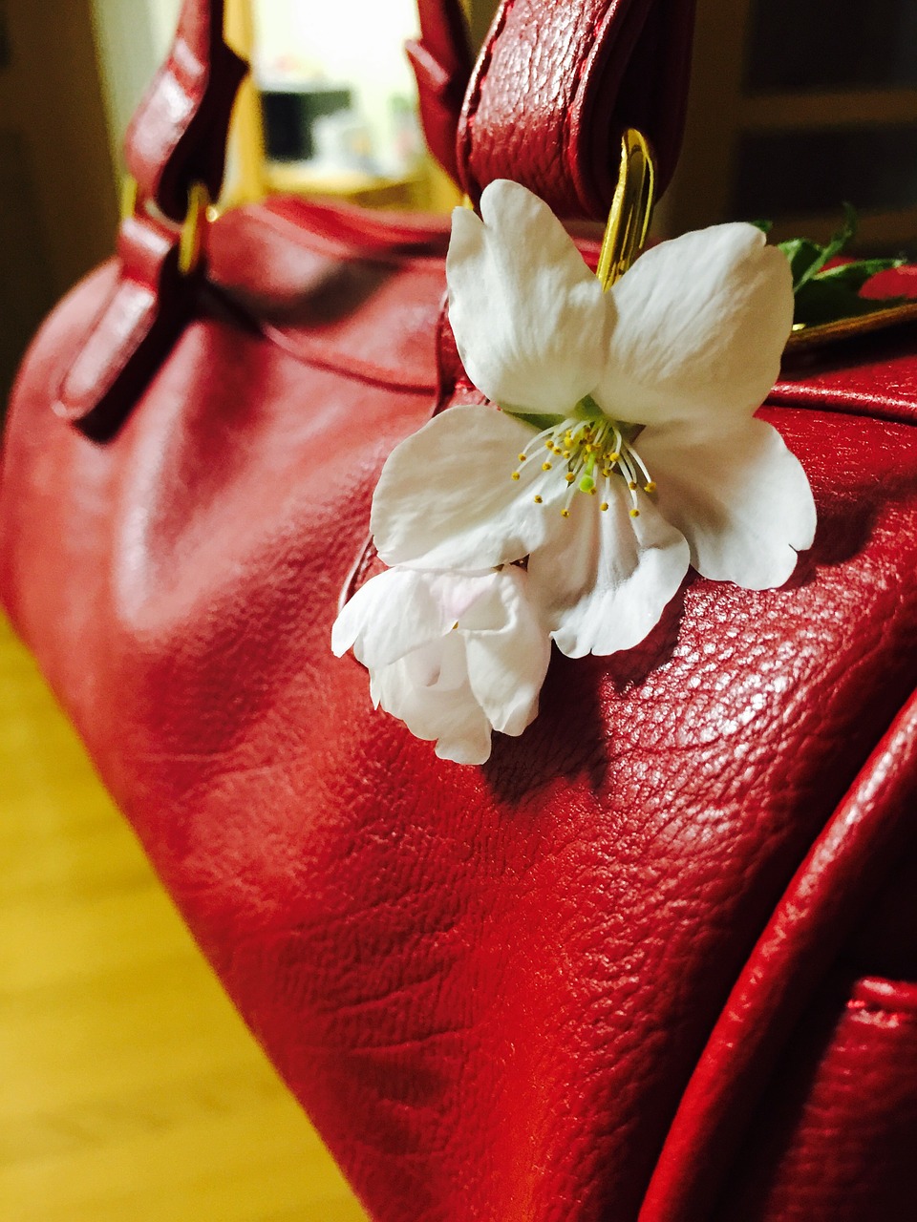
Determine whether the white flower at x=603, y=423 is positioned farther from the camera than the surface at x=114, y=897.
No
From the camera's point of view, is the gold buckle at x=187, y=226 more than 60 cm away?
No
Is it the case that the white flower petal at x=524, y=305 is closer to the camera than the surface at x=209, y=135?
Yes
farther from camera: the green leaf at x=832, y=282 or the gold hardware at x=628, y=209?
The green leaf is the more distant one.
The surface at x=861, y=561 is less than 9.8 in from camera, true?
Yes
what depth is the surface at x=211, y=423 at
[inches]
Roughly 10.5 in.
